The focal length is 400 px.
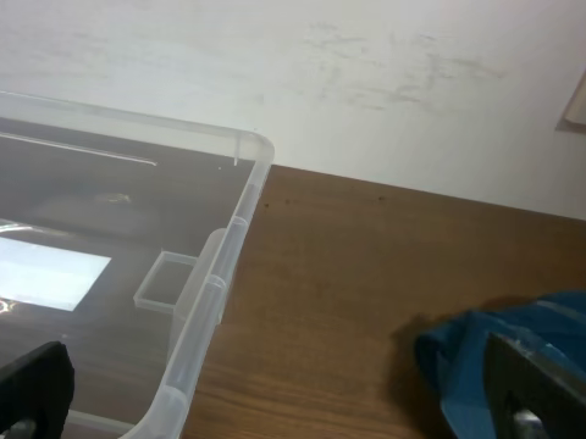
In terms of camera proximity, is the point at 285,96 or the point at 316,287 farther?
the point at 285,96

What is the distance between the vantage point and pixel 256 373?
0.293 metres

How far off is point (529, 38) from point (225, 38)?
394 millimetres

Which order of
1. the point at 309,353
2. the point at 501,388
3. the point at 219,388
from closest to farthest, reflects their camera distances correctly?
the point at 501,388 → the point at 219,388 → the point at 309,353

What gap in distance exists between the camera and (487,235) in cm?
55.4

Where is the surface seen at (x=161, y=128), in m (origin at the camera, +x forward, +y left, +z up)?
(0.325, 0.111, 0.077)

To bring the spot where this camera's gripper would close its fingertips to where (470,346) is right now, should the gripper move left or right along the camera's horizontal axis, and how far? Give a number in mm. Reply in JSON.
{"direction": "right", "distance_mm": 128}

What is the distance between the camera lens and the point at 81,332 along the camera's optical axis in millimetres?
288

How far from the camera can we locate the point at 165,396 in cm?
11.7

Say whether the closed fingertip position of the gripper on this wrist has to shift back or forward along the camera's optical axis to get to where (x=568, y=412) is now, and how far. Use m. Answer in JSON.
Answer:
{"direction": "back", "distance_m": 0.027}

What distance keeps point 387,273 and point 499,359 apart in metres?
0.356

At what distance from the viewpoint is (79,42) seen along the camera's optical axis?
0.551 metres

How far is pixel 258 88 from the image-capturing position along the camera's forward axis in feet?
1.889

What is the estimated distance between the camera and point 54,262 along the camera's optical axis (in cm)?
34.5

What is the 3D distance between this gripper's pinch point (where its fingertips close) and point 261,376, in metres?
0.214

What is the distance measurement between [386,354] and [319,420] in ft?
0.297

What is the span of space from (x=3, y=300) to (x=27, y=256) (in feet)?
0.186

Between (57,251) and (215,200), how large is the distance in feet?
0.523

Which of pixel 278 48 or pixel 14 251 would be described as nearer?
pixel 14 251

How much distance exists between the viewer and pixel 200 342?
14.3 cm

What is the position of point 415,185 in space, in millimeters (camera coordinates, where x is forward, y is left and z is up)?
(640, -191, 53)

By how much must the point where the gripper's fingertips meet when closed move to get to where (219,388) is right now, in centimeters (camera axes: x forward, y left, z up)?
(18.2, 4.4, -8.5)

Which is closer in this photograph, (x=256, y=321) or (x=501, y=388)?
(x=501, y=388)

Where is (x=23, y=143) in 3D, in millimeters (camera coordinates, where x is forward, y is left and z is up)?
(335, 242, 69)

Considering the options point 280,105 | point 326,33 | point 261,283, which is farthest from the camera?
point 280,105

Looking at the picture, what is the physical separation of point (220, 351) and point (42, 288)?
161mm

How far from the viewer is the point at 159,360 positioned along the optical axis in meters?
0.284
